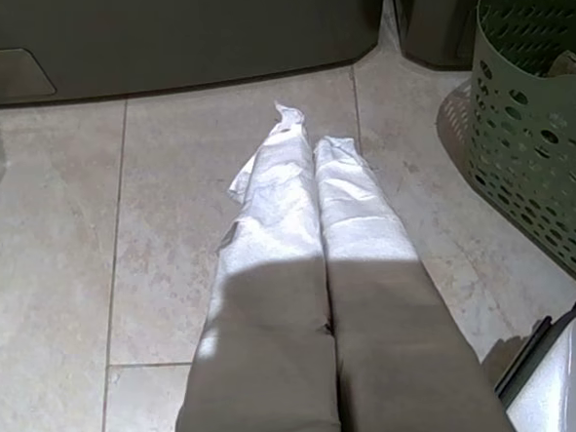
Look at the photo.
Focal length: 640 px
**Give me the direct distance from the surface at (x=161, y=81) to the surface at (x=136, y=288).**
They're about 286 millimetres apart.

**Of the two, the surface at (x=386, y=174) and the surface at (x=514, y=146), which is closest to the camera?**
The surface at (x=514, y=146), it seems.

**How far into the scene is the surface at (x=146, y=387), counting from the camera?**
Its depth is about 764 millimetres.

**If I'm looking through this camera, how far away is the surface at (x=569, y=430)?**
I'd say 495 millimetres.

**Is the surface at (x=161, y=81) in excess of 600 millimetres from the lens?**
yep

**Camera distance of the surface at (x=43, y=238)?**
It's 836 millimetres away.

